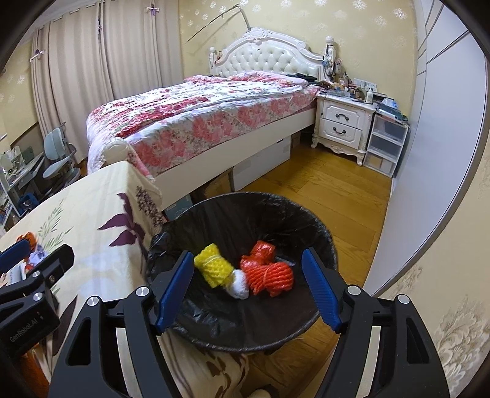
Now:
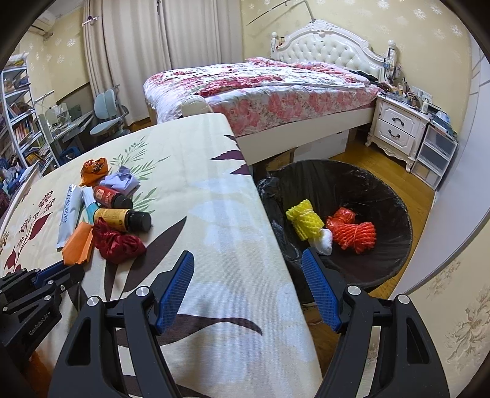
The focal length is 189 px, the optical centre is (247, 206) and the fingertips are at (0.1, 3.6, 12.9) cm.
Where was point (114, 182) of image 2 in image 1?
[34, 261]
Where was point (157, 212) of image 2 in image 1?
[61, 290]
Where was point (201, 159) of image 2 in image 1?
[92, 229]
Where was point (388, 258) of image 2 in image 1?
[303, 306]
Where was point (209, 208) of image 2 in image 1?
[91, 287]
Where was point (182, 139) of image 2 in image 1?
[84, 204]
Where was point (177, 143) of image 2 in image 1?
[80, 209]
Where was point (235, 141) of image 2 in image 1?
[124, 199]
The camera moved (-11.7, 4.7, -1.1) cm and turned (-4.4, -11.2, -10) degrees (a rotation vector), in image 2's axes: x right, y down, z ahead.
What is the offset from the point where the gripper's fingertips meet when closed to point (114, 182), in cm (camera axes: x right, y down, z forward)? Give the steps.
Match in image 1: (34, 261)
Lens distortion: too large to triangulate
Estimated depth: about 19.7 cm
Right of the camera: about -17.2 cm
Down from the camera: about -3.0 cm
Offset = (right, down, depth) - fingertips = (-17.2, -3.0, 19.7) - (0.1, 3.6, 12.9) = (-17.3, -6.6, 6.8) cm
Would the fingertips close on that exact spot? no
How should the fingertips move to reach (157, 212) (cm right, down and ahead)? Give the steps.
Match in image 1: (61, 290)
Lens distortion: too large to triangulate
Estimated depth: about 18.4 cm
Right of the camera: about -9.5 cm
Down from the camera: about 0.6 cm
Offset = (right, down, depth) - fingertips = (-9.5, 0.6, 18.4) - (0.1, 3.6, 12.9) = (-9.6, -3.0, 5.5) cm
Would the fingertips close on that exact spot? no
